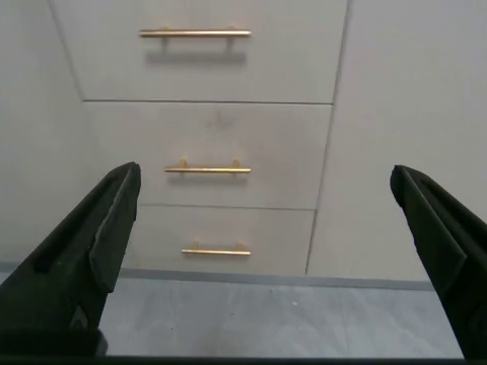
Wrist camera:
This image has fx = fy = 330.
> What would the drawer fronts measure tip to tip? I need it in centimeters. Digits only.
34.8
